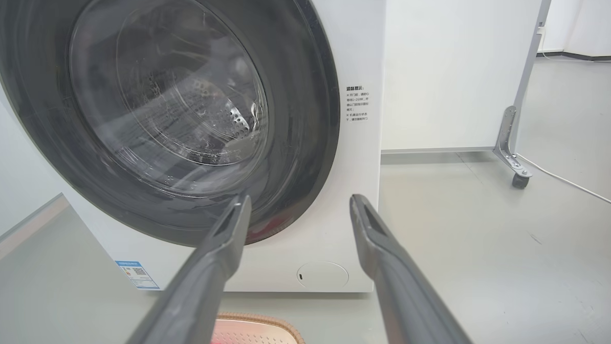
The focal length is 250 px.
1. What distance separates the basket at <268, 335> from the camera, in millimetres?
421 millimetres
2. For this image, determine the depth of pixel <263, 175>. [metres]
0.412 metres
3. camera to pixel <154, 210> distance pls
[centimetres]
45.9 centimetres
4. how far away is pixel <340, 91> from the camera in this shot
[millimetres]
357 millimetres
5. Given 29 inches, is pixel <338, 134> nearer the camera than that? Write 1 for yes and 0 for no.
1
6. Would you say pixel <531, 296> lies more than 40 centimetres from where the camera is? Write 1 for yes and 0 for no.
1
